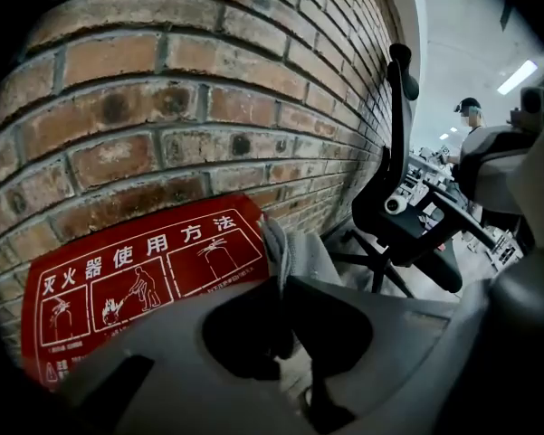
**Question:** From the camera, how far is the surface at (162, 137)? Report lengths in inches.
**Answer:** 4.9 in

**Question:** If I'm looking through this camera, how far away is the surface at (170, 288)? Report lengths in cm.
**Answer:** 9.1 cm

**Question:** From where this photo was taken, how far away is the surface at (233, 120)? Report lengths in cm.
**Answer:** 16.8 cm

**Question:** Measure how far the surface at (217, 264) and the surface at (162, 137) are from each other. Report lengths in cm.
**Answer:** 16.1 cm

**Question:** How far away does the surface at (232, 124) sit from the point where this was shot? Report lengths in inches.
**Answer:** 6.7 in

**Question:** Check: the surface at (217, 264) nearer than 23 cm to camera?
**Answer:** yes

